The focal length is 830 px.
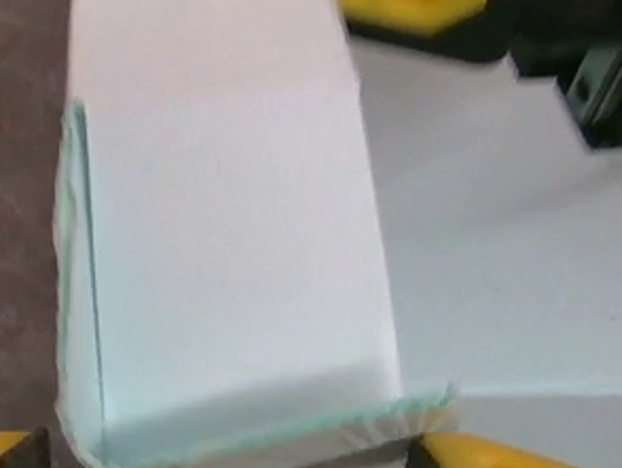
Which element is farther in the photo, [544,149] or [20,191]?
[544,149]

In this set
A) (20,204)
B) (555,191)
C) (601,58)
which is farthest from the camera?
(555,191)

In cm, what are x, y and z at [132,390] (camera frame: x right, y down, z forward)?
(-1.9, 1.7, 8.8)

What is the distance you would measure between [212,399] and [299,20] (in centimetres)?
5.7

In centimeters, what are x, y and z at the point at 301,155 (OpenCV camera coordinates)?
(-0.1, -1.0, 10.5)

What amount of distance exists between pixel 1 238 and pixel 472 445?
5.75 inches

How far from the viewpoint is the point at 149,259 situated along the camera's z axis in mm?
96

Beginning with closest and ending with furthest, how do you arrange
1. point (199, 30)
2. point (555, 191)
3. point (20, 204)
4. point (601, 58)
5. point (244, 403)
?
point (244, 403) < point (199, 30) < point (601, 58) < point (20, 204) < point (555, 191)

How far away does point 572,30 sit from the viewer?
5.78 inches

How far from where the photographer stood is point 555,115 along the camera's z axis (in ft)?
0.93

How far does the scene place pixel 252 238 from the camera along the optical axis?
0.10 metres

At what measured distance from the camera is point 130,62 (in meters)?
0.11

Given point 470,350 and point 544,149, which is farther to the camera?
point 544,149

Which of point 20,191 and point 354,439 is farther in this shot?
point 20,191

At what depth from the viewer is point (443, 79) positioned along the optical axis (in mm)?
279

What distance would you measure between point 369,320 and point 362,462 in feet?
0.06

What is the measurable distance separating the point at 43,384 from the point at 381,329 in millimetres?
113

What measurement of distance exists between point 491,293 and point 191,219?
147mm

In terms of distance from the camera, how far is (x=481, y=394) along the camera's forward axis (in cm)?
21.2

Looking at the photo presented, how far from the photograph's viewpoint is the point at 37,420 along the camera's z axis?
0.18m

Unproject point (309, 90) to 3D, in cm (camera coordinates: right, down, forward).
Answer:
(0.0, -1.9, 11.1)

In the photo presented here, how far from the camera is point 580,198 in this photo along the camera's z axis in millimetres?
262
